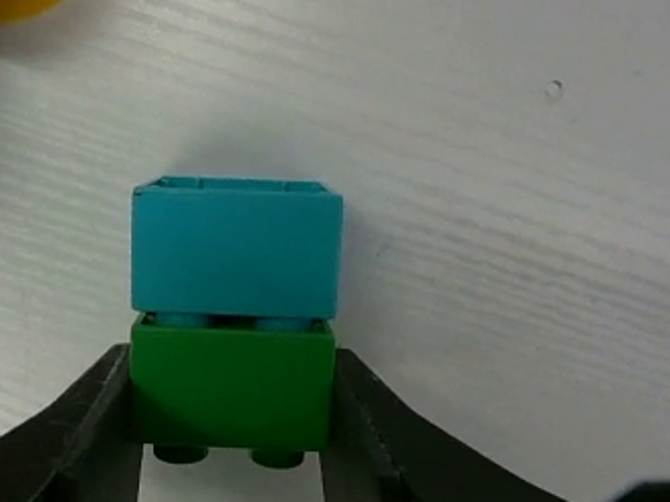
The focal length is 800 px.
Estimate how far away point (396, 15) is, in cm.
14.2
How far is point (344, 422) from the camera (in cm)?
11.2
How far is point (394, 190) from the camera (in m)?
0.147
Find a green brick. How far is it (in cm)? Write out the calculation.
Position in the image: (239, 386)
Edges: (228, 446), (234, 325)
Size in the image = sqrt((234 - 228)^2 + (446 - 325)^2) = 121 px
Physical size ≈ 2.0 cm
Depth = focal length * physical size / size in the image = 800 * 2.0 / 121 = 13.2 cm
